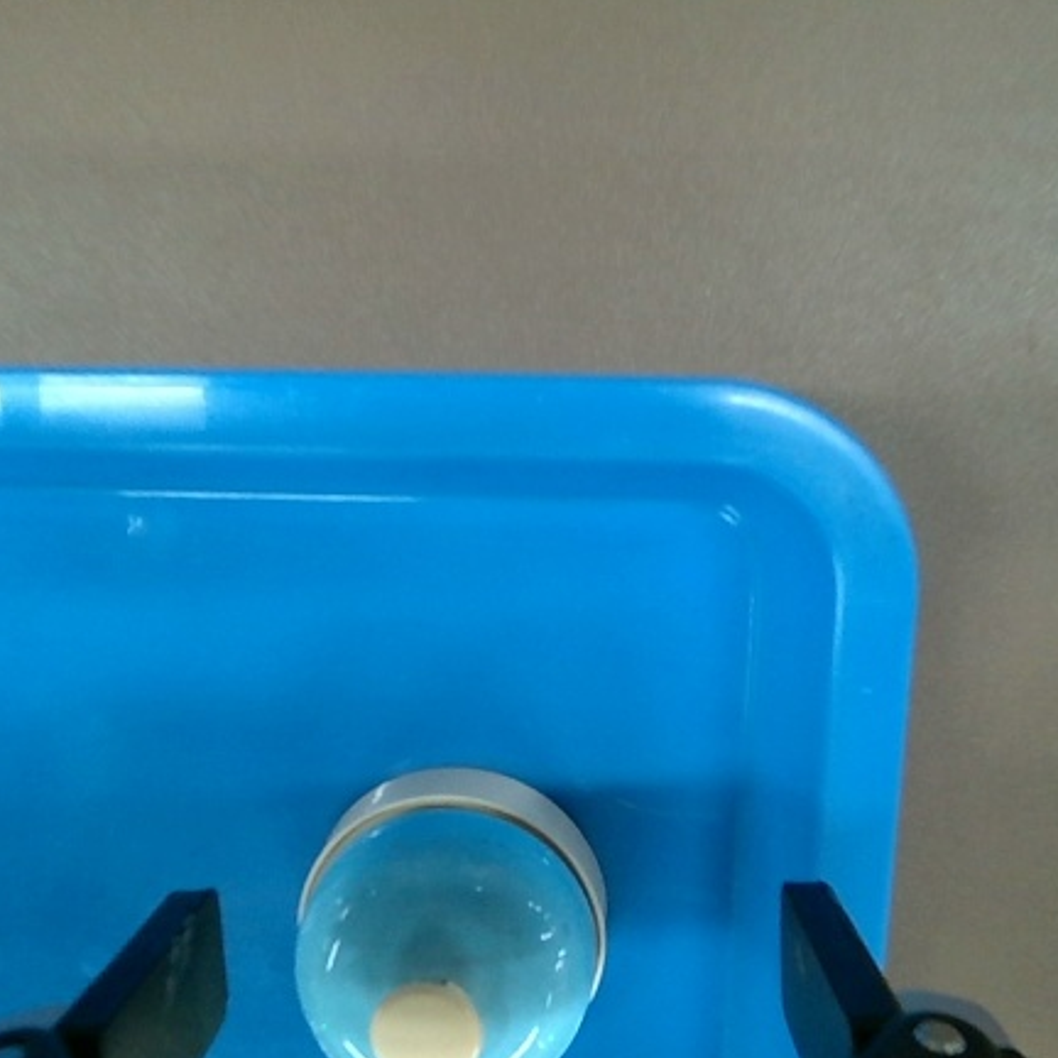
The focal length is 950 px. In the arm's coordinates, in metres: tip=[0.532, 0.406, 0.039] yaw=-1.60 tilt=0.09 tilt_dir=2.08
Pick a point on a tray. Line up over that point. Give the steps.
Tray: pixel (113, 625)
Spot straight below the gripper: (510, 867)
Offset right in the picture ≈ -0.085 m
Offset up in the picture ≈ 0.041 m
Picture right, in the arm's axes = (cos(yaw), sin(yaw)) = (cos(-1.60), sin(-1.60)) = (-0.029, -1.000)
Picture up, in the arm's axes = (-sin(yaw), cos(yaw)) = (1.000, -0.029)
Move = offset right × picture right + offset up × picture up = -0.085 × (-0.029, -1.000) + 0.041 × (1.000, -0.029) = (0.043, 0.084) m
New position = tip + move = (0.532, 0.406) + (0.043, 0.084) = (0.575, 0.490) m
Length of the move = √(0.043² + 0.084²) = 0.094 m
Already lined up (within 0.02 m)? 0.094 ≥ 0.02, so no
